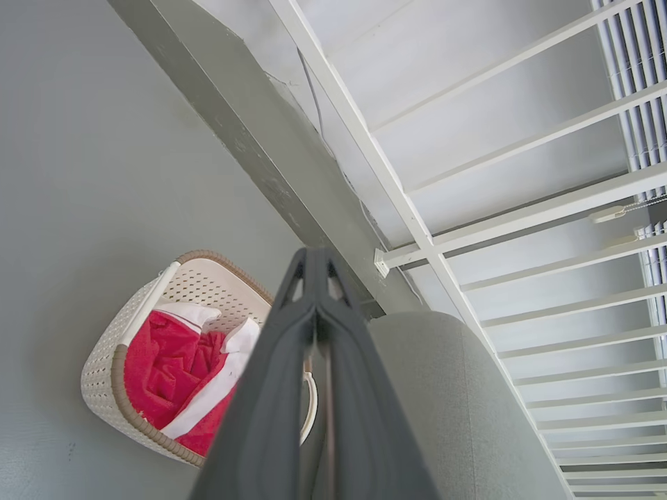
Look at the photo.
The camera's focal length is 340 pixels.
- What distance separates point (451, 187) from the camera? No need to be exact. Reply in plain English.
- It's roughly 106 centimetres from the lens.
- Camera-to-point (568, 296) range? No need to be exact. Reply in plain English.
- Somewhere near 111 centimetres.
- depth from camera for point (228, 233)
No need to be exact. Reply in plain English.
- Around 67 centimetres.
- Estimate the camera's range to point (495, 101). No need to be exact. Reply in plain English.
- I'd estimate 90 centimetres.
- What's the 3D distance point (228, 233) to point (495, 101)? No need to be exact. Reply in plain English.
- It comes to 76 centimetres.
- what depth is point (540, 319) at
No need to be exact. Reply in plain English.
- I'd say 113 centimetres.
